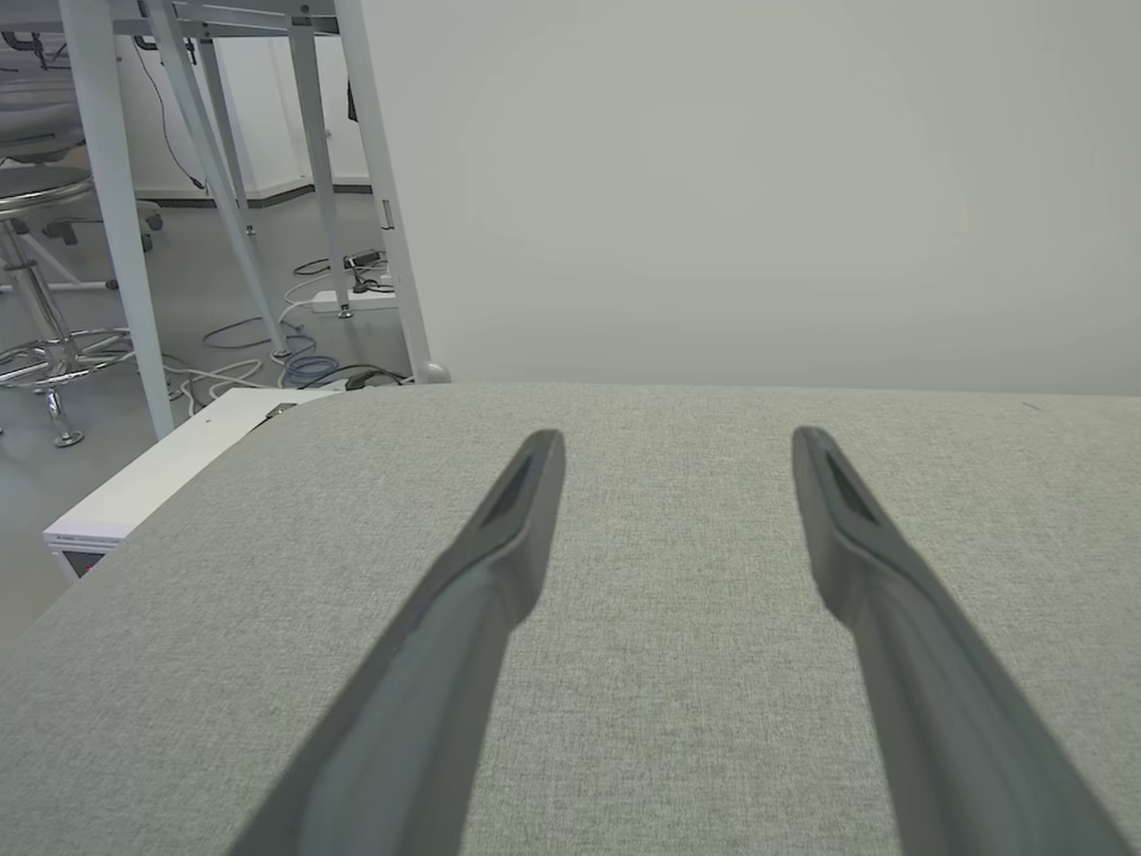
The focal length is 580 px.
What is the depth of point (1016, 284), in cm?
65.6
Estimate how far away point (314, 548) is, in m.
0.321
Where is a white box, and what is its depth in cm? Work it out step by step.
Pixel: (156, 477)
Endpoints: (54, 551), (289, 389)
Size in the image = sqrt((289 - 54)^2 + (551 - 389)^2) = 285 px
Real size ≈ 35.0 cm
Distance = focal length * real size / size in the image = 580 * 35.0 / 285 = 71.2 cm
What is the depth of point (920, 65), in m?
0.551
